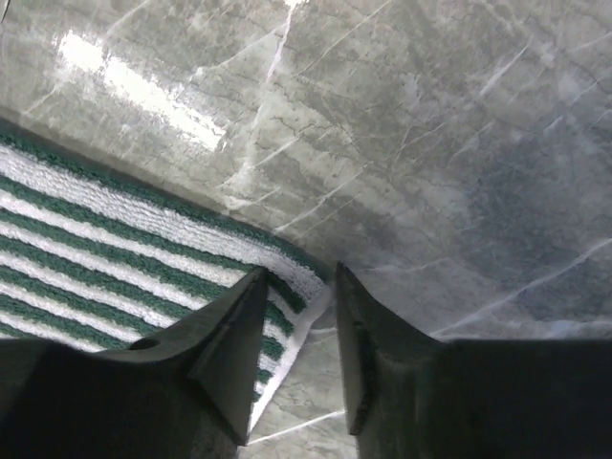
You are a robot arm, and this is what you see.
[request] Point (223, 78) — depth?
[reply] about 12.0 cm
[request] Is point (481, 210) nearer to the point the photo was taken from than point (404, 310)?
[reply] yes
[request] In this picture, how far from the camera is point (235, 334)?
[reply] about 8.3 cm
